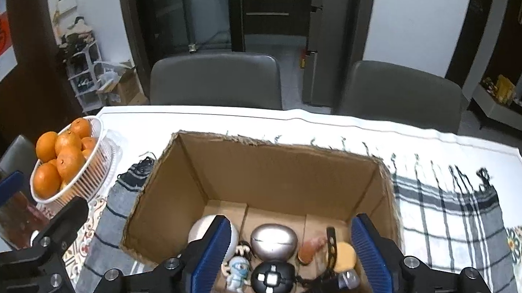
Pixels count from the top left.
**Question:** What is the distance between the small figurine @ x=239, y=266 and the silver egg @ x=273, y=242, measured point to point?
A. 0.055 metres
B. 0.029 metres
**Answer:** A

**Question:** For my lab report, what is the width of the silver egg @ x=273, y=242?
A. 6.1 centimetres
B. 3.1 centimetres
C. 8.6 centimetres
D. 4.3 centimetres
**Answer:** A

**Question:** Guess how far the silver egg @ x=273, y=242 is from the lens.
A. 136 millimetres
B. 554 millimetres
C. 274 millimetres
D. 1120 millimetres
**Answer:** C

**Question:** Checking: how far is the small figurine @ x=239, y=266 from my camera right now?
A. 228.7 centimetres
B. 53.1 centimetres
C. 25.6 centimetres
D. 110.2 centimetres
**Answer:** C

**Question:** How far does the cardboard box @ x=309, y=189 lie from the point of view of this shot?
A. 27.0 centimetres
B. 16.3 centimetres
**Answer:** A

